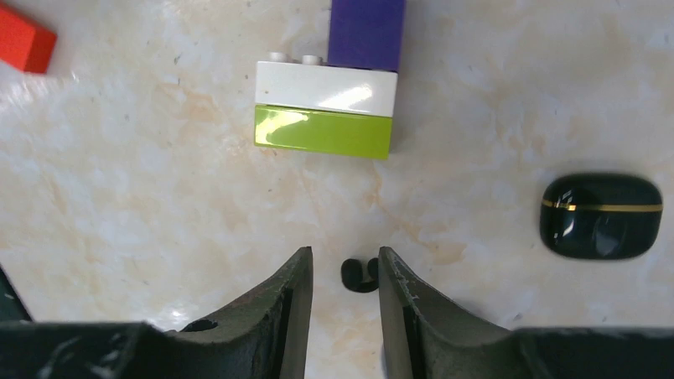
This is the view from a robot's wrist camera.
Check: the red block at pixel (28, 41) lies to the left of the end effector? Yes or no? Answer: Yes.
